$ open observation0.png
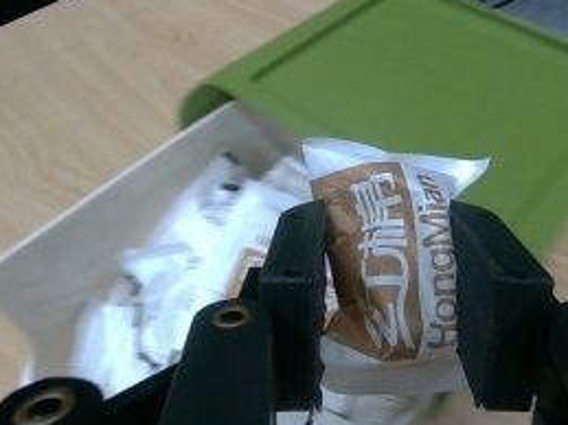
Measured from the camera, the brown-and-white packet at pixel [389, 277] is 87 mm away.
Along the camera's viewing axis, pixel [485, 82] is 189 mm out.
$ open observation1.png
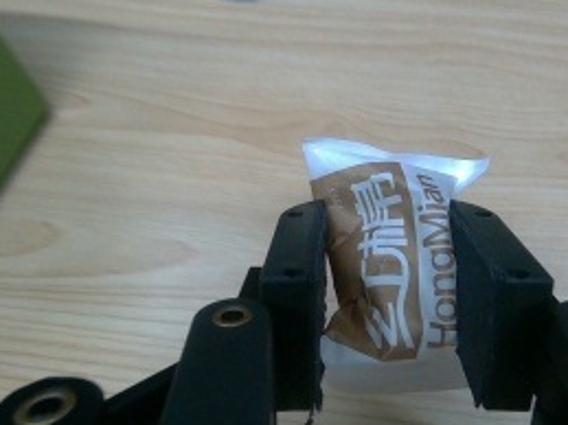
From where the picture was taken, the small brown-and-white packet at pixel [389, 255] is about 88 mm away.
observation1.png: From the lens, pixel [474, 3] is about 225 mm away.
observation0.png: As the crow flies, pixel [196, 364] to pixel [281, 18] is 441 mm.
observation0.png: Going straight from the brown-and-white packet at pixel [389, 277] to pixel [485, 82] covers 137 mm.
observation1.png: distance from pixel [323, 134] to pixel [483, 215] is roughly 105 mm
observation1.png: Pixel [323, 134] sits 187 mm from the camera.
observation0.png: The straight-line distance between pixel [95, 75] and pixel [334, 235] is 383 mm.
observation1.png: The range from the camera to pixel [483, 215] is 90 mm.
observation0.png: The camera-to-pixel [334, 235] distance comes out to 95 mm.
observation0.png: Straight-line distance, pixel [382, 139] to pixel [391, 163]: 83 mm.
